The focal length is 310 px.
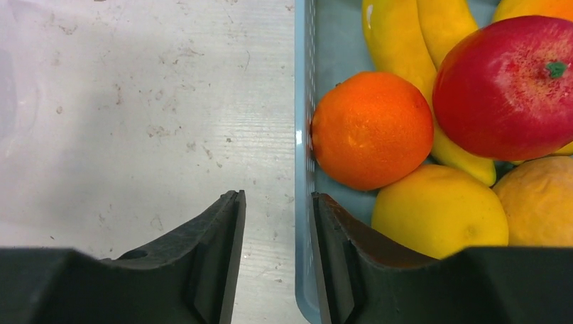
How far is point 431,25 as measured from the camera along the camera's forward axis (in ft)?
0.662

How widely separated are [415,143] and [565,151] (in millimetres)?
102

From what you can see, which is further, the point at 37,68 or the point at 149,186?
the point at 37,68

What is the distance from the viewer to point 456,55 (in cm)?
16.4

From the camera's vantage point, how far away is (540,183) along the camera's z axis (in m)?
0.176

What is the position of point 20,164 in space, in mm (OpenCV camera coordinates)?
(-249, 2, 282)

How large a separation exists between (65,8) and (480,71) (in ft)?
1.144

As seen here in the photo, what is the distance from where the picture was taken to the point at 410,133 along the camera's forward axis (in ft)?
0.546

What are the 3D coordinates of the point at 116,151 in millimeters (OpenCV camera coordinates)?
(-151, -10, 271)

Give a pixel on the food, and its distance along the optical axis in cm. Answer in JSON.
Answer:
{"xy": [512, 86], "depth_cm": 14.1}

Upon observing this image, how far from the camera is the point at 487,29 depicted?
0.505ft

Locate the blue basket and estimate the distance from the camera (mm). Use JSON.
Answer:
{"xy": [302, 76], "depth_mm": 168}

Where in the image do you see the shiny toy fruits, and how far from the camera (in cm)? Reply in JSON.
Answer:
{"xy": [370, 129], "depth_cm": 16.5}

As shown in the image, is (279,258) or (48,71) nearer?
(279,258)

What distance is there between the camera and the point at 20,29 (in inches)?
11.43

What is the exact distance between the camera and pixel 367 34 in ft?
0.686

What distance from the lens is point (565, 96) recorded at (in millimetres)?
136

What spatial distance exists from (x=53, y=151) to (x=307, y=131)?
247mm

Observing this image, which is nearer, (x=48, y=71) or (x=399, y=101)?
(x=399, y=101)

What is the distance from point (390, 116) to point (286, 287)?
0.159 m
